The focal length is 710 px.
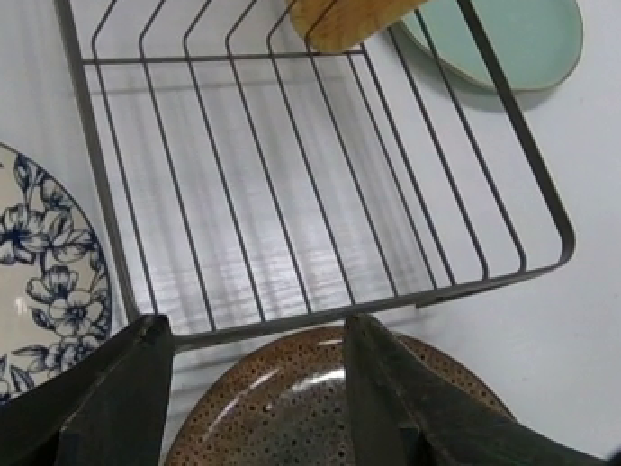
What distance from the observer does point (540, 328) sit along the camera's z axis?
499mm

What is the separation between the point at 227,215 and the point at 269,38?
0.491ft

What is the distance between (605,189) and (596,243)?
56 mm

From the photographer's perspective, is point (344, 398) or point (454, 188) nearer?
point (344, 398)

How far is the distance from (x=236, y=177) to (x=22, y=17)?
0.18m

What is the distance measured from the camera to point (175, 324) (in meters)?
0.41

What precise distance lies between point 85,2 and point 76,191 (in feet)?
0.48

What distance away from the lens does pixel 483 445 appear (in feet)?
0.26

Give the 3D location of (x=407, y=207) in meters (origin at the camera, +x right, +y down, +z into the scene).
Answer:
(0.068, -0.017, 0.499)

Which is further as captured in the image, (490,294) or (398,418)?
(490,294)

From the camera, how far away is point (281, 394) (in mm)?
394

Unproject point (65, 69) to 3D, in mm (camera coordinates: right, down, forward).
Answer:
(-158, -106, 451)

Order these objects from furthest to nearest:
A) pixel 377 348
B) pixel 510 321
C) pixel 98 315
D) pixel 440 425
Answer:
pixel 510 321 → pixel 98 315 → pixel 377 348 → pixel 440 425

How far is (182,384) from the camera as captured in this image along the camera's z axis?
1.285ft

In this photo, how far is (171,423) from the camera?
38.0 centimetres

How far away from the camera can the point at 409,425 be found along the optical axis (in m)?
0.09

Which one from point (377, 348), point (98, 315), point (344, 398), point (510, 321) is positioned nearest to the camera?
point (377, 348)

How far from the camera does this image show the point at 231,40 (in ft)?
1.67

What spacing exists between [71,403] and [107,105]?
382mm

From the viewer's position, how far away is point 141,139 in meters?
0.45

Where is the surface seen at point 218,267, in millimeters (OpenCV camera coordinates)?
(-56, 21, 430)

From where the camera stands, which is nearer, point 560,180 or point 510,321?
point 510,321

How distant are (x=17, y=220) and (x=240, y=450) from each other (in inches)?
7.02
